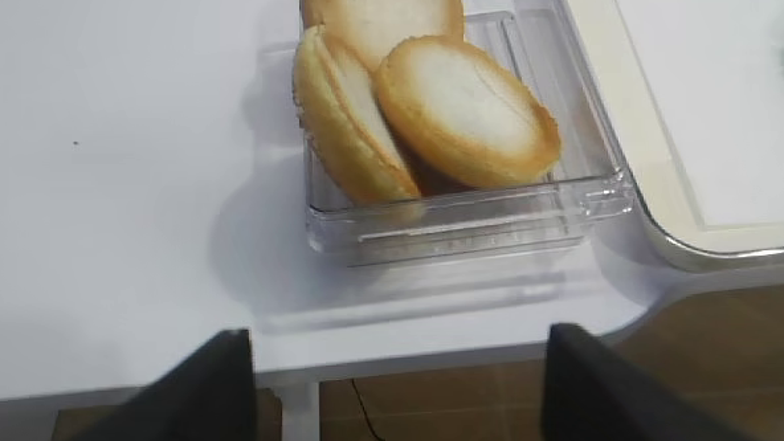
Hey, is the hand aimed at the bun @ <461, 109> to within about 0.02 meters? No
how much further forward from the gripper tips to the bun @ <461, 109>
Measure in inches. 8.1
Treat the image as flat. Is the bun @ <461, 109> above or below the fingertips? Above
